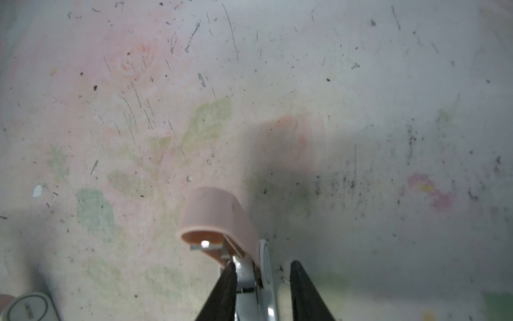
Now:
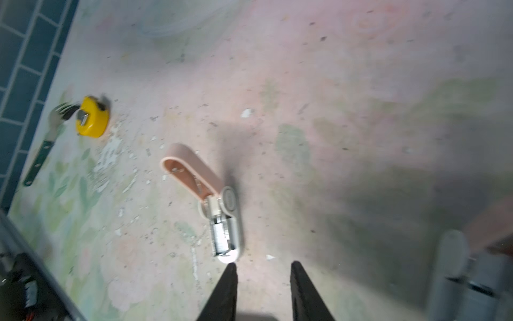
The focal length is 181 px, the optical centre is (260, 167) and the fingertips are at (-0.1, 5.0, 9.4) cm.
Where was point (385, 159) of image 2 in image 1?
[175, 193]
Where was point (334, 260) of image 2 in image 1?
[161, 316]
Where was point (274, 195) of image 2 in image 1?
[91, 275]
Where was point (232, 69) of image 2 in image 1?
[9, 142]
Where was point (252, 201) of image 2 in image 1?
[69, 293]
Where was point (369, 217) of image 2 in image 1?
[178, 256]
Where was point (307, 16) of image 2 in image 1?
[75, 66]
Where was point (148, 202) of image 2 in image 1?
out of view
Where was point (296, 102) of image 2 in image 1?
[87, 162]
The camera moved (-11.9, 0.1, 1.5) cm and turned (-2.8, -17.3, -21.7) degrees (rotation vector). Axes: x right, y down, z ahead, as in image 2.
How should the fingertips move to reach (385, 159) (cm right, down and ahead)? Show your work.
In image 1: (175, 193)
Lens distortion: small
Corrected for the turn = (175, 193) rotated by (2.8, 17.3, 21.7) degrees = (232, 162)
Disparity in x = 232 - 385 = -153 px
Pixels from centre = 232 - 260 = -28 px
Depth = (focal length × move right - pixels from centre × move ahead) / disparity = (181 × (-11.9) - (-28) × 1.5) / (-153) = (-2153.9 - (-42)) / (-153) = -2111.9 / (-153) = 13.8 cm
Right of the camera = (x - centre x) × depth / focal length = (385 - 260) × 13.8 / 181 = 9.5 cm
Down from the camera = (y - centre y) × depth / focal length = (159 - 167) × 13.8 / 181 = -0.6 cm
Offset = (right, down, depth) - fingertips = (9.5, -0.6, 13.8) - (-0.1, 5.0, 9.4) = (9.6, -5.6, 4.4) cm
Between the fingers? no
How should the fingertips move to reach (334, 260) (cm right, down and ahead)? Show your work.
In image 1: (161, 316)
Lens distortion: small
Corrected for the turn = (161, 316) rotated by (2.8, 17.3, 21.7) degrees = (187, 254)
Disparity in x = 187 - 334 = -147 px
Pixels from centre = 187 - 260 = -73 px
Depth = (focal length × move right - pixels from centre × move ahead) / disparity = (181 × (-11.9) - (-73) × 1.5) / (-147) = (-2153.9 - (-109.5)) / (-147) = -2044.4 / (-147) = 13.9 cm
Right of the camera ≈ 5.6 cm
Down from the camera ≈ 6.6 cm
Offset = (right, down, depth) - fingertips = (5.6, 6.6, 13.9) - (-0.1, 5.0, 9.4) = (5.7, 1.6, 4.5) cm
Between the fingers? no
